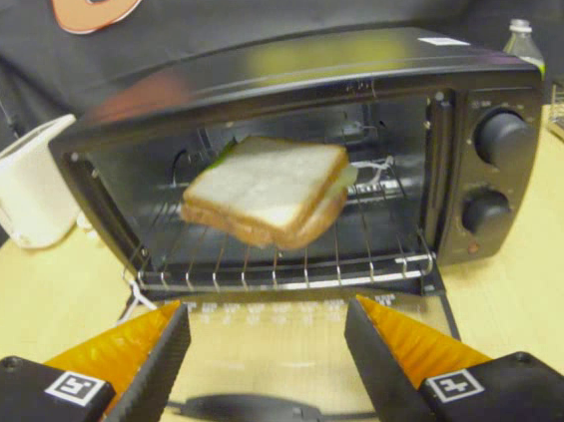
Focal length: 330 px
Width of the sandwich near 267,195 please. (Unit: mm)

113 millimeters wide.

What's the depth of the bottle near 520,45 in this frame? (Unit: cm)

Somewhere near 27.0 centimeters.

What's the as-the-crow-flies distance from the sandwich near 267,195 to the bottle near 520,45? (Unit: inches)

I'd say 14.7 inches.

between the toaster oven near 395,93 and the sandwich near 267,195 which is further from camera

My answer is the sandwich.

